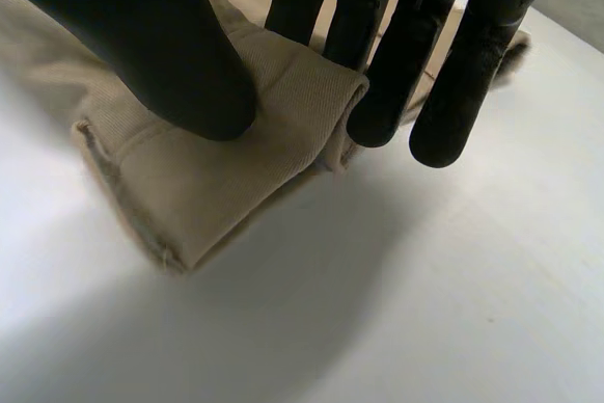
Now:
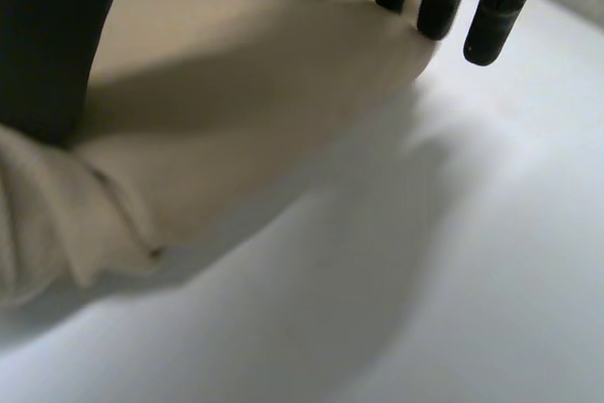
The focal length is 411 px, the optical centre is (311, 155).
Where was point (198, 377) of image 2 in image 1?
[300, 232]
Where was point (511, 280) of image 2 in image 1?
[497, 188]
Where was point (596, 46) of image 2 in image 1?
[556, 36]
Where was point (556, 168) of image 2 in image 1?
[527, 120]
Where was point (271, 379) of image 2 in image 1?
[347, 236]
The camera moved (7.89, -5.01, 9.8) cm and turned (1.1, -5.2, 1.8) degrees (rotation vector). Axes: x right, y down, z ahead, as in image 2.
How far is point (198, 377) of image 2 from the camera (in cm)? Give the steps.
In image 1: (300, 232)
Lens distortion: small
With the camera's turn undone = (300, 232) rotated by (-1.1, 5.2, -1.8) degrees = (340, 240)
Shift in x = 340 − 198 = 142 px
Pixels from centre = 340 − 311 = 29 px
Depth = (focal length × move right − pixels from centre × move ahead) ÷ shift = (411 × 7.89 − 29 × 9.8) ÷ 142 = (3242.79 − 284.2) ÷ 142 = 2958.59 ÷ 142 = 20.8 cm
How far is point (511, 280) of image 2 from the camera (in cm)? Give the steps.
In image 1: (497, 188)
Lens distortion: small
With the camera's turn undone = (497, 188) rotated by (-1.1, 5.2, -1.8) degrees = (545, 191)
Shift in y = 191 − 280 = -89 px
Pixels from centre = 191 − 155 = 36 px
Depth = (focal length × move down − pixels from centre × move ahead) ÷ shift = (411 × (-5.01) − 36 × 9.8) ÷ (-89) = (-2059.11 − 352.8) ÷ (-89) = -2411.91 ÷ (-89) = 27.1 cm
